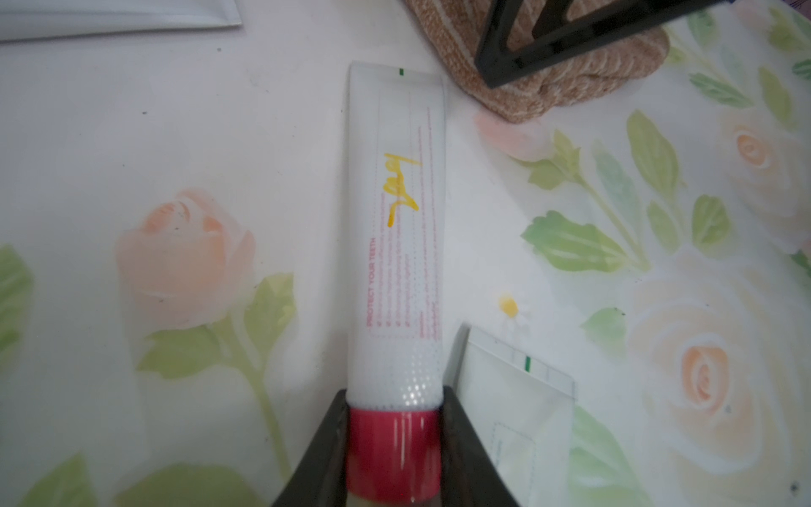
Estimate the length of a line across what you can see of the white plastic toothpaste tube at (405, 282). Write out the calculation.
True span ≈ 3.3 cm
Endpoints: (354, 282), (440, 283)
Span in pixels = √((440 − 354)² + (283 − 282)²) = 86 px
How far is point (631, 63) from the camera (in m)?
0.15
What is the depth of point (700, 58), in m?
0.20
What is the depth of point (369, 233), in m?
0.11
